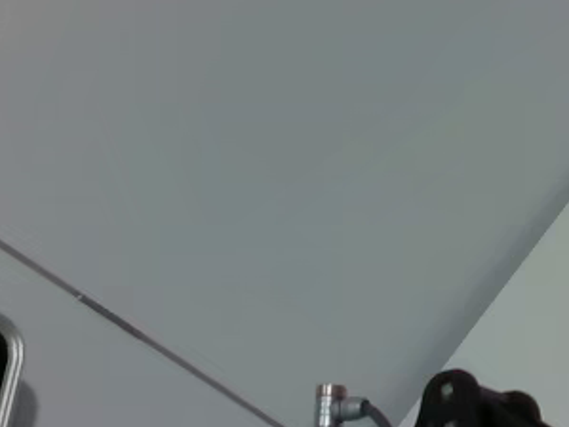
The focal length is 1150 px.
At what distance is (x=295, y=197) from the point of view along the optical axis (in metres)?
0.692

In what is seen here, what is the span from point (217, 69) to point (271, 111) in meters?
0.040

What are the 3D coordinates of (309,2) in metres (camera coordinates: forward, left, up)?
(0.664, -0.014, 0.122)

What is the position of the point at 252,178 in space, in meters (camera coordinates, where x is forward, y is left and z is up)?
(0.682, 0.019, 0.021)

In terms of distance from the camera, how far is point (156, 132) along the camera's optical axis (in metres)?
0.660

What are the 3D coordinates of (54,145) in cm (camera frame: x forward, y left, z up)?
(64.6, 12.7, 3.7)

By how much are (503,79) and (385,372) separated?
7.92 inches

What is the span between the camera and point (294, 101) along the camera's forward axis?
677 millimetres

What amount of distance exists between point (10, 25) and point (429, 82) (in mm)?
245

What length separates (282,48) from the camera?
667mm

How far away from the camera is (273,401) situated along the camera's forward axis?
0.722m

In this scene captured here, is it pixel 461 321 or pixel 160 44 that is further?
pixel 461 321

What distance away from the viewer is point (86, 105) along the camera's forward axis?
646 millimetres

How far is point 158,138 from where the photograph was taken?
0.661m

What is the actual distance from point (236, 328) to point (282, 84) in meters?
0.151

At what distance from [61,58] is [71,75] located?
1.1cm

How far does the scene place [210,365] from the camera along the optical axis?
27.72 inches

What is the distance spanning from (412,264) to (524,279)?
7.1 cm

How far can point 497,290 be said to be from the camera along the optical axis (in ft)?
2.437
